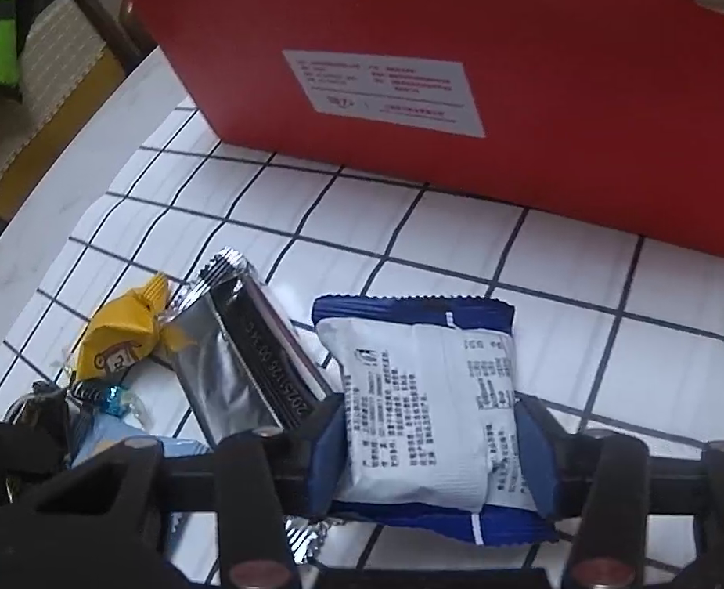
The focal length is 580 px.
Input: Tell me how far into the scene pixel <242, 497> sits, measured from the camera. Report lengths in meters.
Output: That's 0.076 m.
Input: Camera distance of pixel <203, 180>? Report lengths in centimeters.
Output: About 31.4 cm from the camera.
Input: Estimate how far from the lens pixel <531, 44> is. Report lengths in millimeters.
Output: That's 146 mm.
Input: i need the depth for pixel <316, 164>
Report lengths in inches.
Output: Somewhere near 11.2 in.
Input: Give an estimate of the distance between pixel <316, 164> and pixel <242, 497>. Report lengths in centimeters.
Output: Estimated: 22.8 cm.
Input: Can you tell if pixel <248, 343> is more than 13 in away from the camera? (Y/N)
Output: N.
